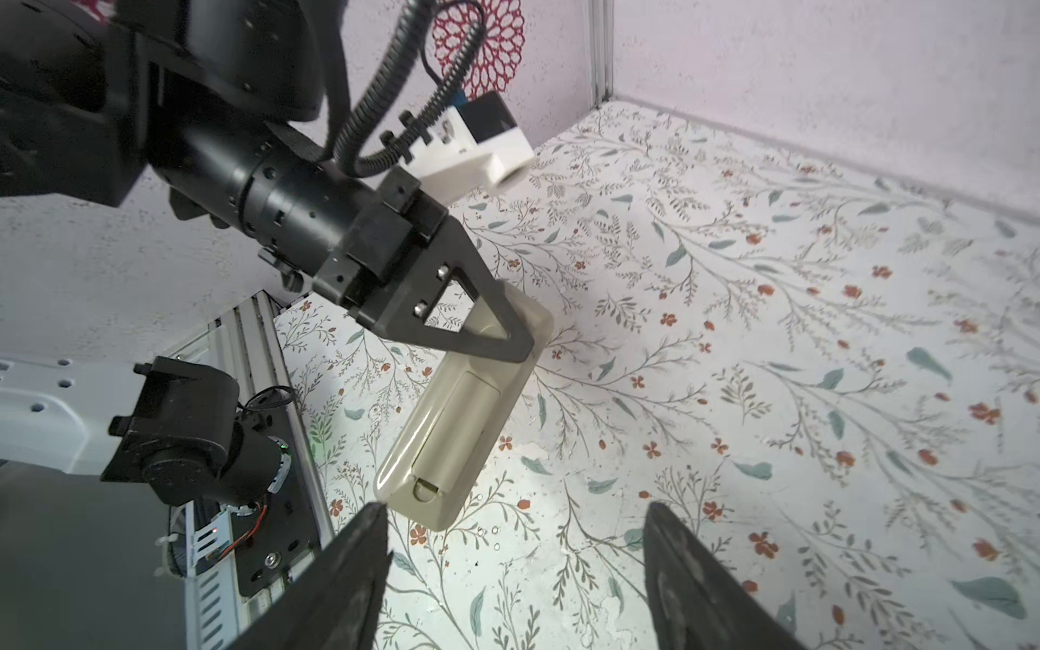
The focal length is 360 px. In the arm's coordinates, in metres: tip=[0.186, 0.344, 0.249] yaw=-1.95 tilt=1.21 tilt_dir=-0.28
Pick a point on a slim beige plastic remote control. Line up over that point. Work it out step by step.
Slim beige plastic remote control: at (461, 416)
Spot straight below the gripper: (595, 612)
Error right in the image ≈ -0.046 m
Error up in the image ≈ 0.068 m
Image right, in the arm's axes = (cos(yaw), sin(yaw)) = (cos(-1.95), sin(-1.95)) = (-0.370, -0.929)
Image up, in the arm's axes = (-sin(yaw), cos(yaw)) = (0.929, -0.370)
Move = error right * image right + error up * image up = -0.046 * (-0.370, -0.929) + 0.068 * (0.929, -0.370) = (0.080, 0.018) m
Target = tip + move = (0.186, 0.344) + (0.080, 0.018) = (0.266, 0.362) m
Distance to move = sqrt(0.080^2 + 0.018^2) = 0.082 m
Already lined up (within 0.02 m)? 0.082 >= 0.02, so no
